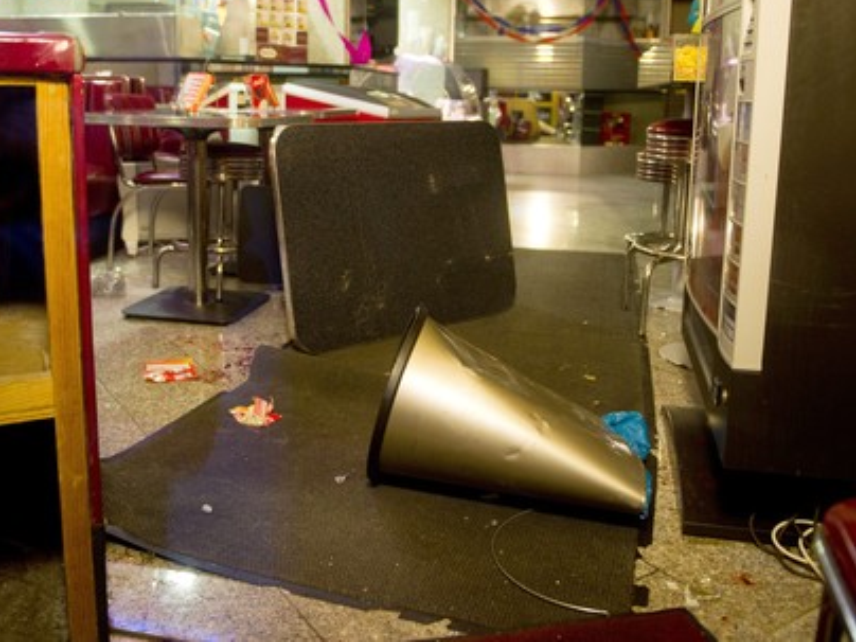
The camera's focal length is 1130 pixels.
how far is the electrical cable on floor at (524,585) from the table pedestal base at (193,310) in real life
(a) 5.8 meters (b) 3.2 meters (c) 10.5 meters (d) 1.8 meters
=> d
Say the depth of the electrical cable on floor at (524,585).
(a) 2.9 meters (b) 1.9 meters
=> b
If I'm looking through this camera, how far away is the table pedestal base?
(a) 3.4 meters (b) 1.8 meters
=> a
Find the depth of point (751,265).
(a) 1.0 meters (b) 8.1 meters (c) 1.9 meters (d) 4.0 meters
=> c
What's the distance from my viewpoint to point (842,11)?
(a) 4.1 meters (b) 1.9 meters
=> b
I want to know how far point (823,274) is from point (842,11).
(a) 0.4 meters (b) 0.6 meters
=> a
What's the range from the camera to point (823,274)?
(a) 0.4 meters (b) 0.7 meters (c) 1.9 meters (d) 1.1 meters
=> c
